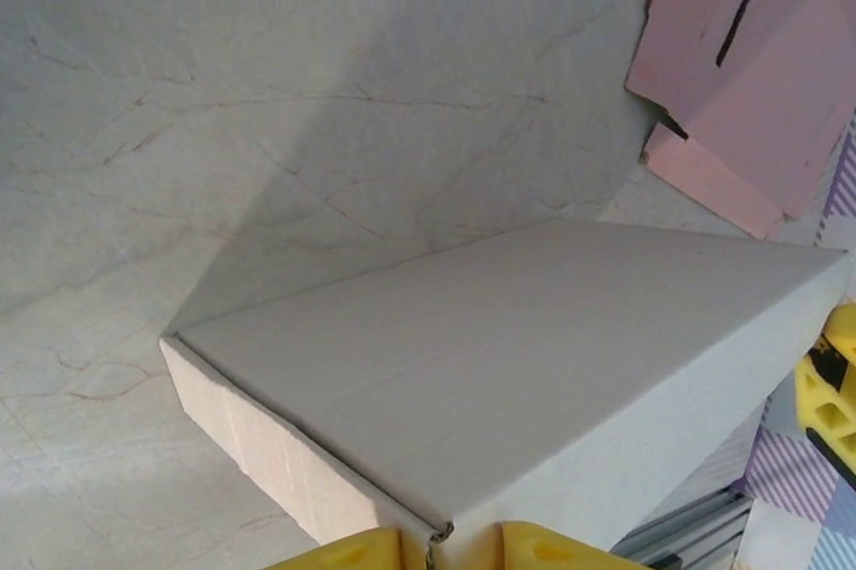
Which direction of camera yaw, left or right, would take the pink cardboard blank at (759, 79) farther from the middle of the image?
Answer: Left
If this image is rotated 90 degrees clockwise, would the pink cardboard blank at (759, 79) end up below or above the gripper?
Answer: Below
